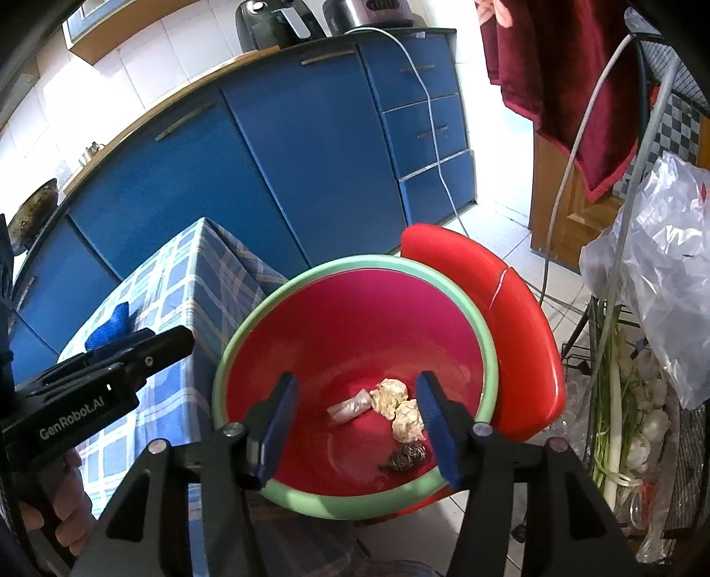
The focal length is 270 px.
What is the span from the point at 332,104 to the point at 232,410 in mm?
712

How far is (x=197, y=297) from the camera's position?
0.811ft

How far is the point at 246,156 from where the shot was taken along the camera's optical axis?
0.537m

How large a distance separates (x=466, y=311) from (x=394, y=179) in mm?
713

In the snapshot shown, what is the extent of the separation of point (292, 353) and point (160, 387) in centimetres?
16.5

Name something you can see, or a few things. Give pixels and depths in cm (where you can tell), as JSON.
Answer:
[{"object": "clear plastic sack", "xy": [657, 293]}, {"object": "paper wads", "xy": [402, 410], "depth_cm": 37.5}, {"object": "steel scourer", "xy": [406, 457], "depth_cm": 33.3}, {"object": "plastic bag", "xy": [349, 407], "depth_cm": 40.4}]

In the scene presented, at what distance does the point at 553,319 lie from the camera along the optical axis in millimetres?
646

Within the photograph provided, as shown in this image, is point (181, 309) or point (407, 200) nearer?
point (181, 309)

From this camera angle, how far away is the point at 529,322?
0.195 m

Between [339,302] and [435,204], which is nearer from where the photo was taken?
[339,302]

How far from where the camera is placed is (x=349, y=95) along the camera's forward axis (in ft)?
1.845

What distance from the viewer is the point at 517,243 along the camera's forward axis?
2.853 feet

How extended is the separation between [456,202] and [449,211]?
0.050m

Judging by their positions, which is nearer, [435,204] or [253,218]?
[253,218]

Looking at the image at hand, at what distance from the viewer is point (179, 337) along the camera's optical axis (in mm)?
133

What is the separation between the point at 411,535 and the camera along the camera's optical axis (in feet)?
1.439

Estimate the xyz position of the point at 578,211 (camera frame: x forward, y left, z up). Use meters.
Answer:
(0.565, -0.658, 0.284)

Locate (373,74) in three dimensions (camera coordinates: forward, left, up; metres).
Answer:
(0.547, -0.049, 0.648)
